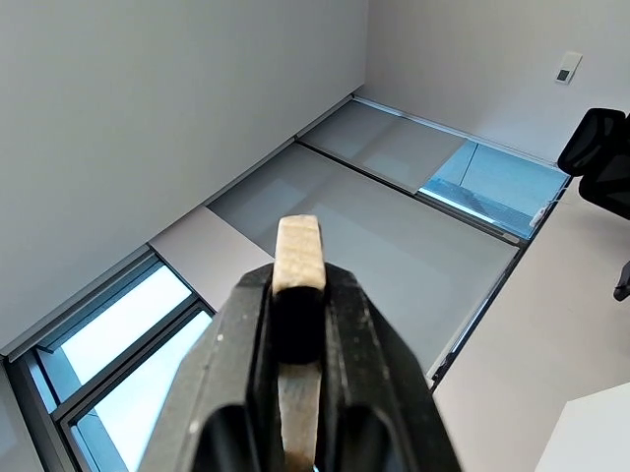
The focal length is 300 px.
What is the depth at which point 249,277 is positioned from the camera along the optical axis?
8.1 centimetres

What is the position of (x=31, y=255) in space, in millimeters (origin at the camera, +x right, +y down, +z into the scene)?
(-1136, 8, 1215)

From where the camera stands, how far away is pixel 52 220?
120.3 cm

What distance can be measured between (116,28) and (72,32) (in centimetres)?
14.0

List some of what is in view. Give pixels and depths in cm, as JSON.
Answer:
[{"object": "thin wooden bar", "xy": [298, 251], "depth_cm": 8.1}]

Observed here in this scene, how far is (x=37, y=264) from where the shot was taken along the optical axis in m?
1.257

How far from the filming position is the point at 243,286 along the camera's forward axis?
7.6 cm

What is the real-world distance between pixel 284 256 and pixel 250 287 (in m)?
0.012

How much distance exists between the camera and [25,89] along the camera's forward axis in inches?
37.15

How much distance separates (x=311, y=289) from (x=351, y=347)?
17 mm

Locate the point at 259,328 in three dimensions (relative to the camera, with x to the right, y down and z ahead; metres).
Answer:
(-0.011, 0.016, 0.065)

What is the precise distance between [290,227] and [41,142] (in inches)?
54.50

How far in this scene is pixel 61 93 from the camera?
1.011 metres

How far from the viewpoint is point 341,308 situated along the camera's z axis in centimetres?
6.7

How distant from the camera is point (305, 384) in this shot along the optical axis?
8.2 cm
